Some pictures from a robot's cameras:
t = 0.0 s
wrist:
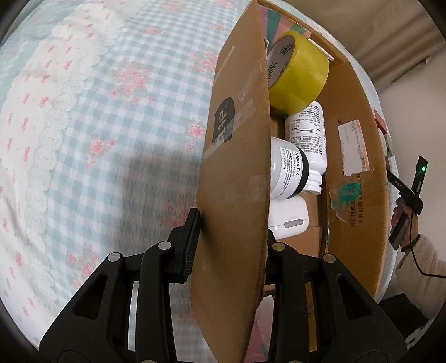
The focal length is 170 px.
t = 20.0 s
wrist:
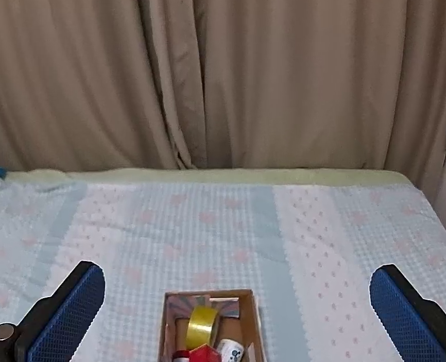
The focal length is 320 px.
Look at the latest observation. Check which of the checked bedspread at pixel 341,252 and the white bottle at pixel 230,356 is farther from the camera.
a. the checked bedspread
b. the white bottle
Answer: a. the checked bedspread
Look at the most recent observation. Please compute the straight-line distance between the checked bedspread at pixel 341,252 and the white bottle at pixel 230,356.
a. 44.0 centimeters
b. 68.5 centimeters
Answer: a. 44.0 centimeters
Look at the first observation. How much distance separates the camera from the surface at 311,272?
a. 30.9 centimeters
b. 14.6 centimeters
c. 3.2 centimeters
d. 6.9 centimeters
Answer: d. 6.9 centimeters
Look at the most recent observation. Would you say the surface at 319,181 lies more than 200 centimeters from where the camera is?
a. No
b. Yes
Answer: a. No
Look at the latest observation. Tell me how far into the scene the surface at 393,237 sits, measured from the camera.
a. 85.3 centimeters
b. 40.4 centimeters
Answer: a. 85.3 centimeters
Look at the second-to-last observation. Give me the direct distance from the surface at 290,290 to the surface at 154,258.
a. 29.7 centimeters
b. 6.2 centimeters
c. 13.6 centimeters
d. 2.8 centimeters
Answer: b. 6.2 centimeters
